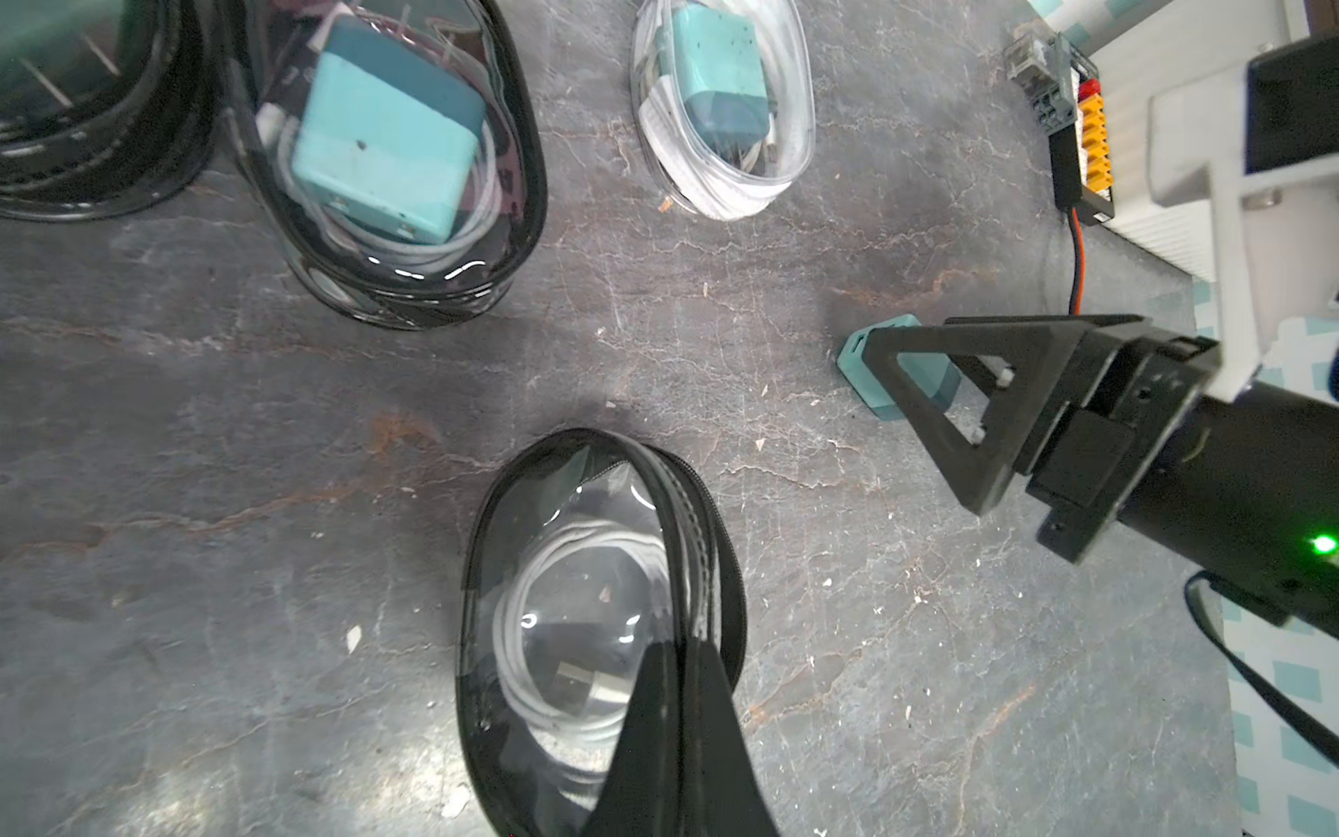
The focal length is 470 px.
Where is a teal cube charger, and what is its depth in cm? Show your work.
Location: (392, 120)
Edges: (360, 223), (414, 53)
Size in pixels = √((414 − 360)² + (223 − 53)²) = 178 px
True size ≈ 4.9 cm
Depth = focal length × true size ÷ size in pixels = 470 × 4.9 ÷ 178 = 12.9 cm
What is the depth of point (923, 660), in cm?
26.4
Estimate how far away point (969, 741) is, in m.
0.276
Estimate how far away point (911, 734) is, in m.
0.254
